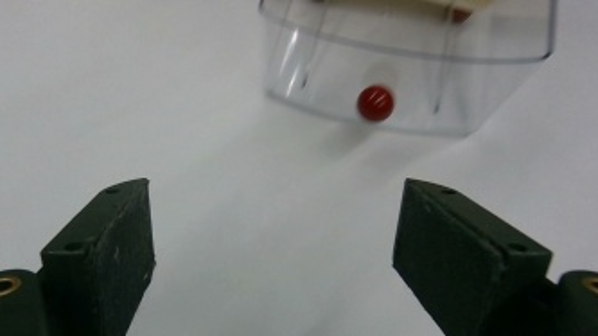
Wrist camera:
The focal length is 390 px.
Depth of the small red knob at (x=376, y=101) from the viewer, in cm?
Roughly 18 cm.

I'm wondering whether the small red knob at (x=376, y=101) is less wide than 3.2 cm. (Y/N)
Y.

